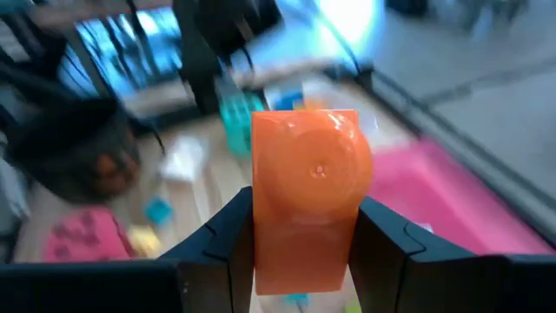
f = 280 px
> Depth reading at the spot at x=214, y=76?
58.1 centimetres.
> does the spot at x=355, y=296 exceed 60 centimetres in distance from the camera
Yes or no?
No.
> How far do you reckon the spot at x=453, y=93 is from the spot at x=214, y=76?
220.1 centimetres.
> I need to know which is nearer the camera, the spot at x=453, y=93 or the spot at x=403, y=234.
The spot at x=403, y=234.
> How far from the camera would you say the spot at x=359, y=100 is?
68.2 centimetres.
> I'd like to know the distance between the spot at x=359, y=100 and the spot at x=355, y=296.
45.6 centimetres.
